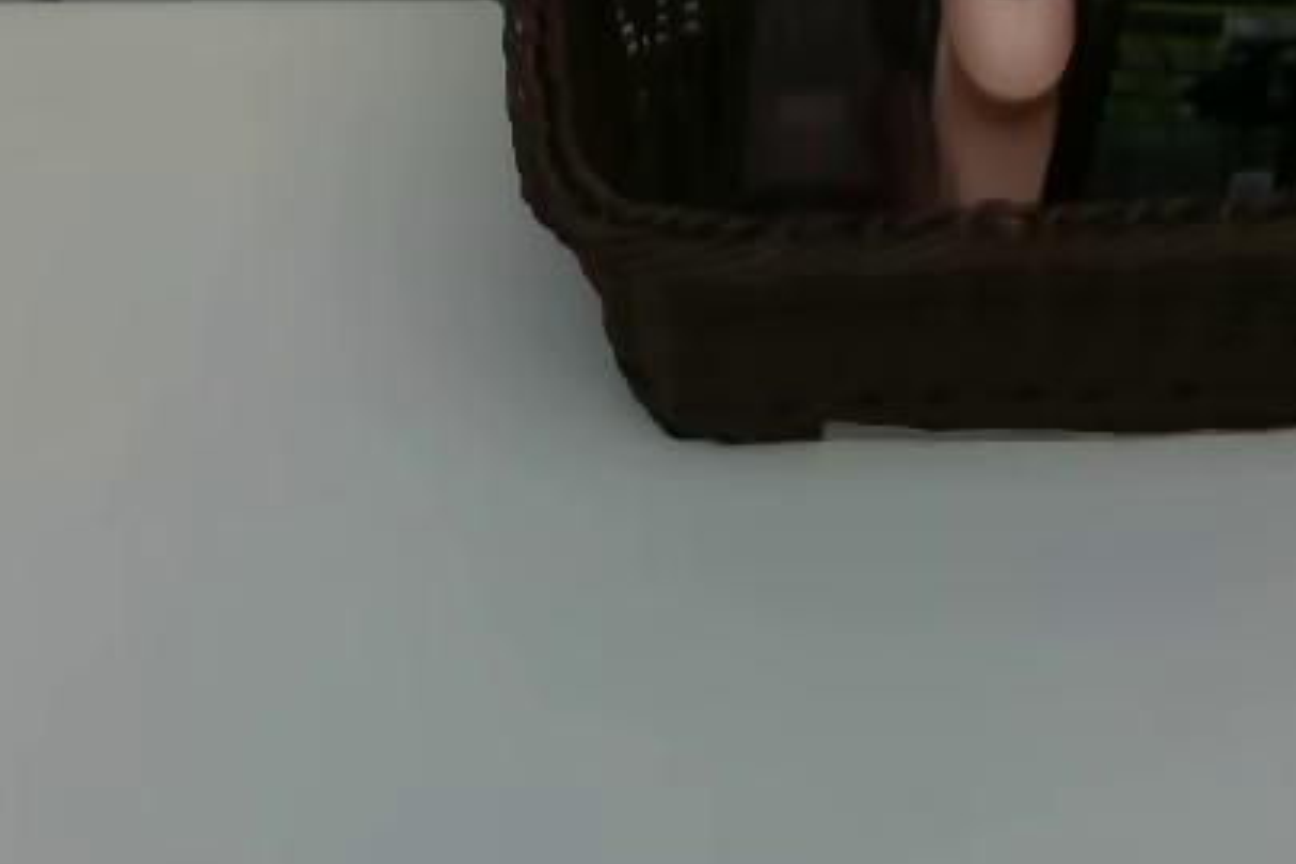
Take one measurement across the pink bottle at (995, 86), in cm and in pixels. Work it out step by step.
Actual size ≈ 3.2 cm
Edge pixels: (936, 86), (1057, 86)
Apparent size = 1057 - 936 = 121 px
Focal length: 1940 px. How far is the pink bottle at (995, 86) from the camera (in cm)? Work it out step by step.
Distance = focal length · actual size / apparent size = 1940 · 3.2 / 121 = 51.3 cm
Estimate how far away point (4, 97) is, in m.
0.60
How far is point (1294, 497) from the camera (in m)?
0.54
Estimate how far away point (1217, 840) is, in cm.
49.0
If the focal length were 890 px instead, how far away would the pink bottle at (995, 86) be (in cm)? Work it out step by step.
Distance = focal length · actual size / apparent size = 890 · 3.2 / 121 = 23.5 cm
